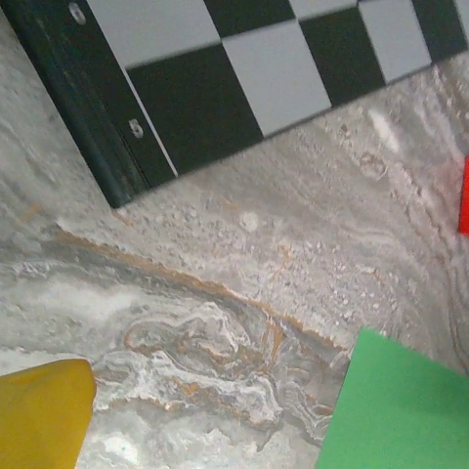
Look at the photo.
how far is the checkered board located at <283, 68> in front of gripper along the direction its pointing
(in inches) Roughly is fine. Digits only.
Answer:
4
